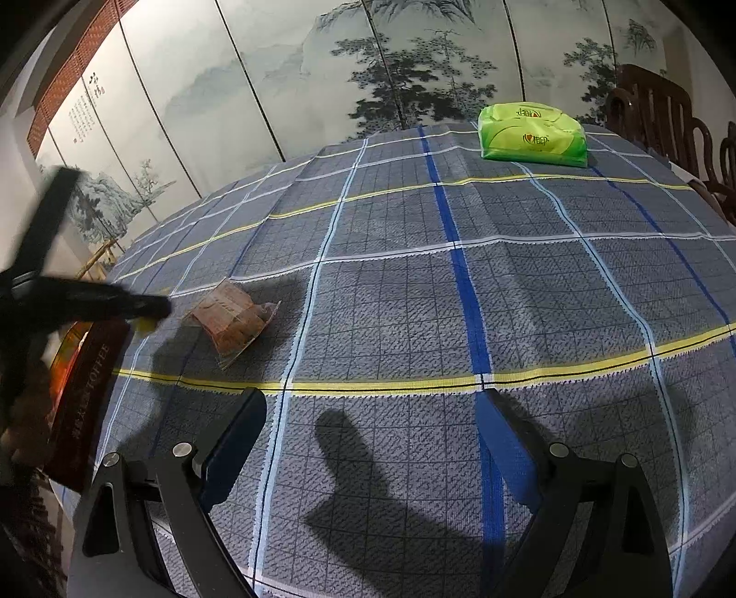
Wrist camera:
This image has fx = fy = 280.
How far does the camera sit from the spot at [179, 226]?
=> 50.3 centimeters
How far from the camera would you say the spot at [461, 324] is?
=> 15.1 centimeters
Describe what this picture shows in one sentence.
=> A gripper's two jaws reach over a table with a checked cloth, on which sit a small clear-wrapped snack and a green pack, with panels painted with a misty landscape behind.
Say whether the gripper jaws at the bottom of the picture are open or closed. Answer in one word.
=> Open
Tell me which of the green tissue pack located at [531, 134] and the painted folding screen located at [368, 69] sits nearer to the lens.
=> the green tissue pack
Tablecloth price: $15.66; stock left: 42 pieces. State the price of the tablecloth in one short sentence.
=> The tablecloth costs $15.66.
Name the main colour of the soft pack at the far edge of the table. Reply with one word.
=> Green
Based on this photo, what's the distance between the painted folding screen located at [368, 69] and the green tissue pack located at [531, 134]?
=> 80.6 centimeters
